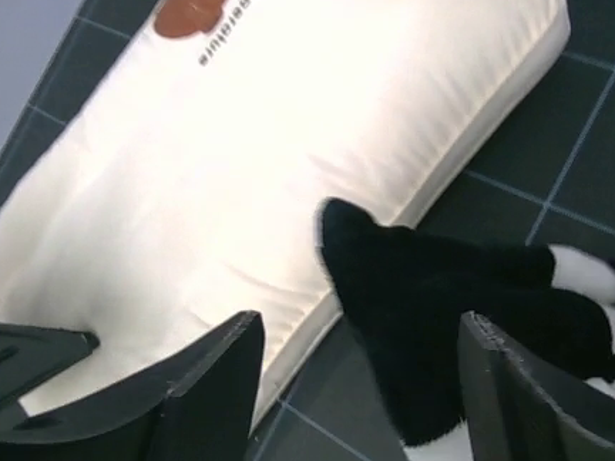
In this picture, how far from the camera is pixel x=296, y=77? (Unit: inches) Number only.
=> 14.7
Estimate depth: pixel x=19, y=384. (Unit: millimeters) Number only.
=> 311
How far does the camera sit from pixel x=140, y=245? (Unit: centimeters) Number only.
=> 40.6
